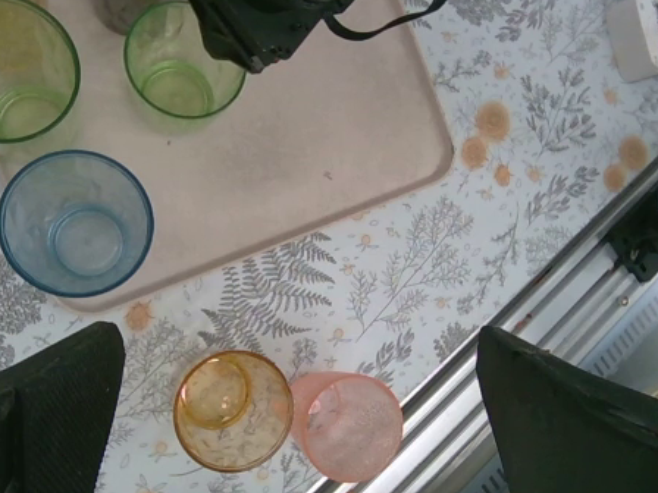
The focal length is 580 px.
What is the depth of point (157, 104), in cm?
47.0
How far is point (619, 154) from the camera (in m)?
0.62
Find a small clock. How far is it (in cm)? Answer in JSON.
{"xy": [655, 27], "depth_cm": 60.4}
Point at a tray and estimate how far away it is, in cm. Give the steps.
Position in the image: (329, 134)
Edge pixels: (81, 138), (443, 122)
Span in the image = √((443 - 81)² + (138 - 122)²) = 362 px
Physical span ≈ 32.9 cm
Distance = focal length × physical span / span in the image = 580 × 32.9 / 362 = 52.7 cm
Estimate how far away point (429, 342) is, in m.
0.54
